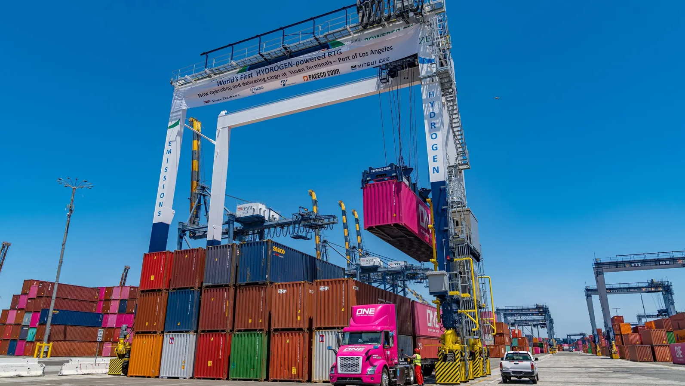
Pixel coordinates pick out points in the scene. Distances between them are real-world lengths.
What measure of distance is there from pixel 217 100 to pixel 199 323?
14.9 m

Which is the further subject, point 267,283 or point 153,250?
point 153,250

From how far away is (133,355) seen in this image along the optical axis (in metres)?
20.9

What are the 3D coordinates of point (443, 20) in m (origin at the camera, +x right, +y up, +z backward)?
(5.53, 9.47, -22.25)

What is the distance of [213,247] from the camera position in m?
21.0

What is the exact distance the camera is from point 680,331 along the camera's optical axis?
3716cm

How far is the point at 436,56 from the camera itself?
20969 millimetres

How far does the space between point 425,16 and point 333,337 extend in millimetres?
16546

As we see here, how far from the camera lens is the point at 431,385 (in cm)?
1628

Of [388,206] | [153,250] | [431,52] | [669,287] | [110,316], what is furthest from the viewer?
[669,287]

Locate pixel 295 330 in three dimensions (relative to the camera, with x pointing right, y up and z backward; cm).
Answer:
(-211, -613, -1806)

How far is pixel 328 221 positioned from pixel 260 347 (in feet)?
95.2

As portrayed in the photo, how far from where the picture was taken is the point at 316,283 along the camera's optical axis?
18328 millimetres

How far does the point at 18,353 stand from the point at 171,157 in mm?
40294

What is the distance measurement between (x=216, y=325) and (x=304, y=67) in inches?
607

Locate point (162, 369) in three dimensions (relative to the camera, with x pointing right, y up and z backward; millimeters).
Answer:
(-8881, -8701, -20000)

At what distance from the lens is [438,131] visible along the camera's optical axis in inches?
797

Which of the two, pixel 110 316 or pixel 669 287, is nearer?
pixel 110 316

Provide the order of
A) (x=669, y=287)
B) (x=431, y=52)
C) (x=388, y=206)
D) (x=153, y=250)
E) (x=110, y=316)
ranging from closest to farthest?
(x=388, y=206)
(x=431, y=52)
(x=153, y=250)
(x=110, y=316)
(x=669, y=287)

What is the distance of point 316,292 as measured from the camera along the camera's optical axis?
1825 centimetres

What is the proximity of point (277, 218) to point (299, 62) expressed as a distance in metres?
24.7

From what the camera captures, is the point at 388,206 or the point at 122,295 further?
the point at 122,295

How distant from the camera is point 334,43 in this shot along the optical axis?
23688mm
